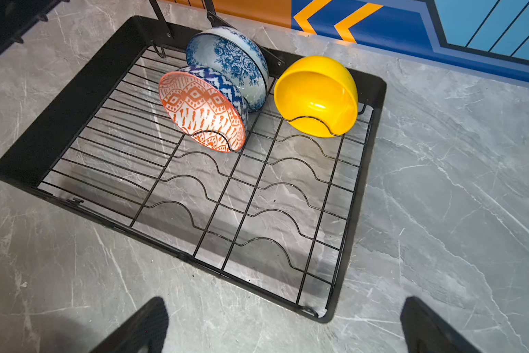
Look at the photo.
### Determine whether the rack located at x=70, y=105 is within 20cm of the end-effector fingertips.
no

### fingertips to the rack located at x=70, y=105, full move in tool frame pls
left 29.7cm; up 2.7cm; forward 26.8cm

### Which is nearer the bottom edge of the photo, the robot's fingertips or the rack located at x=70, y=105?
the robot's fingertips

